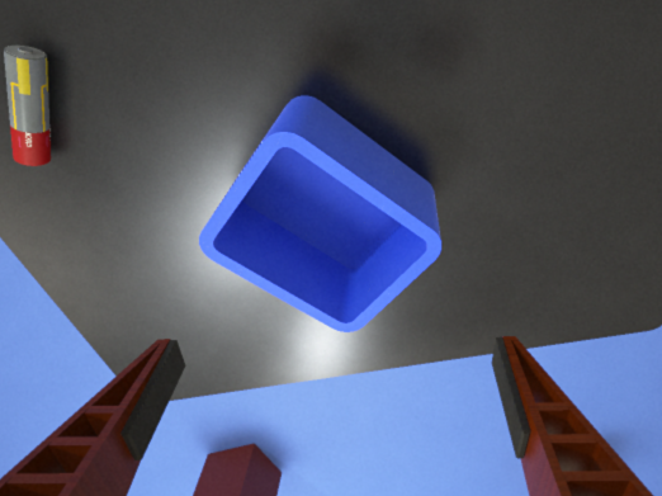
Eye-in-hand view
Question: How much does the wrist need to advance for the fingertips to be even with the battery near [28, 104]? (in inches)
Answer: 6in from the fingertips.

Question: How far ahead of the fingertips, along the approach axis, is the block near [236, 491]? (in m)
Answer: 0.13m from the fingertips.

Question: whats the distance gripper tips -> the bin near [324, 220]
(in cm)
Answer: It's 18cm.

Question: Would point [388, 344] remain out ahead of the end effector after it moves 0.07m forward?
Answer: yes

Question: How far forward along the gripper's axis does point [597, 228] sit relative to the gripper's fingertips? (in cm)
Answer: Roughly 16cm.

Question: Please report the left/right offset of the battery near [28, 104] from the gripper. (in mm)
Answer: Best guess: 180mm left.

